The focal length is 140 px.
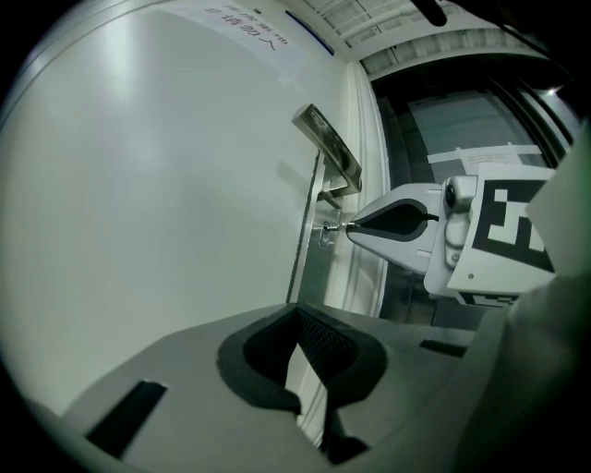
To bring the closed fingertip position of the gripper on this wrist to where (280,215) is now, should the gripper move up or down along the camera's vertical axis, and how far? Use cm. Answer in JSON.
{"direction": "up", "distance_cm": 7.7}

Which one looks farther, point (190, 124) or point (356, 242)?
point (356, 242)

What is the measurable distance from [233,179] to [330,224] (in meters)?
0.145

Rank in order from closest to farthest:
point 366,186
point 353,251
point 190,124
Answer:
point 190,124
point 353,251
point 366,186

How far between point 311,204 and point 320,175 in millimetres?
52

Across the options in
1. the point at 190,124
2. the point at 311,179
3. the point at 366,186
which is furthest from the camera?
the point at 366,186

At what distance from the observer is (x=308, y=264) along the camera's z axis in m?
0.179

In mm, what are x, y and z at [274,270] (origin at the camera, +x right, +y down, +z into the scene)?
(-24, 39, 152)

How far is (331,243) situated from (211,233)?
0.526 ft

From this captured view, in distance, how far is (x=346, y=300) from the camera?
0.679 ft

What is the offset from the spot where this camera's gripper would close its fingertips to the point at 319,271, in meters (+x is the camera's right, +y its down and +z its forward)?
(0.024, -0.003, 0.081)

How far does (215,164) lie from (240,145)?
0.036 meters

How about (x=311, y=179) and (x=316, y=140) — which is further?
(x=311, y=179)

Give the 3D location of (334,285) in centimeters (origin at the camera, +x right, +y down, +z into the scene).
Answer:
(6.0, 7.8, 20.9)

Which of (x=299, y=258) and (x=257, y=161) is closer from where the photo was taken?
(x=257, y=161)

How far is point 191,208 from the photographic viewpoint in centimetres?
9.8

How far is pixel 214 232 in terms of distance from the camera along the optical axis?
4.37 inches

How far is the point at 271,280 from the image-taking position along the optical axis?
0.150m

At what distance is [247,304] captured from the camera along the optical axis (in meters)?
0.128

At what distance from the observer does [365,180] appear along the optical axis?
259mm

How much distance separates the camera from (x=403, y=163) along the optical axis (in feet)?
1.473

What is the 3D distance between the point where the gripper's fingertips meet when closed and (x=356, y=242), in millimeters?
91

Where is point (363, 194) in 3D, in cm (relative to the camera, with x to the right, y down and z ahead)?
(13.0, -8.0, 25.0)

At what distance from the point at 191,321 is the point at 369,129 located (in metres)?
0.523

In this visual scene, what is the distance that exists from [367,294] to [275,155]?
0.274 m

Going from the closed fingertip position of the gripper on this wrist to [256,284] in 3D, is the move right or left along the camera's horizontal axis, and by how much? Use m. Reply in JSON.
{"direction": "left", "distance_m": 0.049}

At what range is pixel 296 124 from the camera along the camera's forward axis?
0.106 meters
